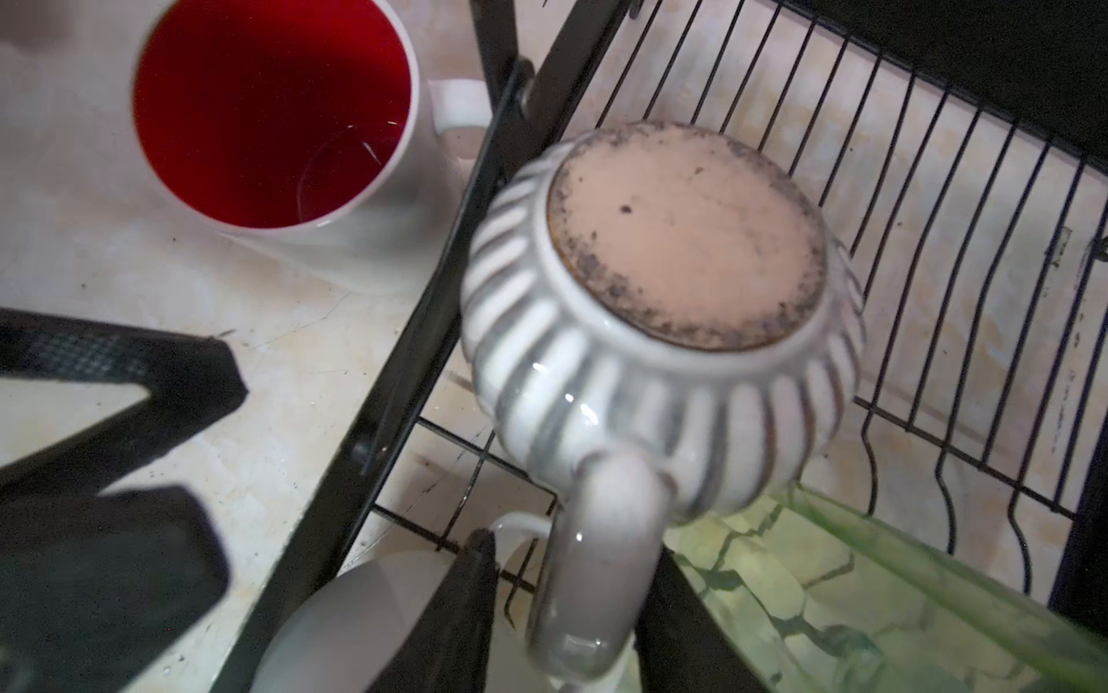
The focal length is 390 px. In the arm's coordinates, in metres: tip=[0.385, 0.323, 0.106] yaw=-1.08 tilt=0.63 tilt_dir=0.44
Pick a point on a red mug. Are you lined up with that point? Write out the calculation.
Red mug: pixel (286, 73)
Spot straight below the gripper: (560, 562)
Gap right in the picture: about -0.105 m
Gap up in the picture: about 0.153 m
Picture right, in the arm's axes = (cos(yaw), sin(yaw)) = (cos(-1.08), sin(-1.08)) = (0.471, -0.882)
Picture up, in the arm's axes = (-sin(yaw), cos(yaw)) = (0.882, 0.471)
Move = gap right * picture right + gap up * picture up = -0.105 * (0.471, -0.882) + 0.153 * (0.882, 0.471) = (0.085, 0.165) m
Goal = tip + move = (0.385, 0.323) + (0.085, 0.165) = (0.470, 0.488) m
Distance to move = sqrt(0.085^2 + 0.165^2) = 0.186 m
Lined up (within 0.02 m)? 0.186 >= 0.02, so no
